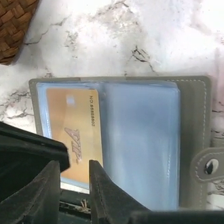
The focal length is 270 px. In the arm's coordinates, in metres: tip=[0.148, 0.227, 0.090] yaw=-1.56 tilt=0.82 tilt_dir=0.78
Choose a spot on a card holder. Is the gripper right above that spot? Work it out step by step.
Card holder: at (192, 130)
Spot straight below the gripper: (126, 137)
Error right in the picture ≈ 0.041 m
Error up in the picture ≈ 0.009 m
Picture right, in the arm's axes = (cos(yaw), sin(yaw)) = (cos(-1.56), sin(-1.56)) = (0.011, -1.000)
Picture up, in the arm's axes = (-sin(yaw), cos(yaw)) = (1.000, 0.011)
Move = error right * picture right + error up * picture up = 0.041 * (0.011, -1.000) + 0.009 * (1.000, 0.011) = (0.009, -0.041) m
Goal = tip + move = (0.148, 0.227) + (0.009, -0.041) = (0.157, 0.186) m
Distance to move = sqrt(0.009^2 + (-0.041)^2) = 0.042 m
Lined up (within 0.02 m)? 0.042 >= 0.02, so no
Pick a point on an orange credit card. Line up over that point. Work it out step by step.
Orange credit card: at (76, 127)
Spot straight below the gripper: (126, 137)
Error right in the picture ≈ -0.049 m
Error up in the picture ≈ -0.001 m
Picture right, in the arm's axes = (cos(yaw), sin(yaw)) = (cos(-1.56), sin(-1.56)) = (0.011, -1.000)
Picture up, in the arm's axes = (-sin(yaw), cos(yaw)) = (1.000, 0.011)
Move = error right * picture right + error up * picture up = -0.049 * (0.011, -1.000) + (-0.001) * (1.000, 0.011) = (-0.002, 0.049) m
Goal = tip + move = (0.148, 0.227) + (-0.002, 0.049) = (0.146, 0.276) m
Distance to move = sqrt((-0.002)^2 + 0.049^2) = 0.049 m
Lined up before moving (within 0.02 m)? 0.049 >= 0.02, so no
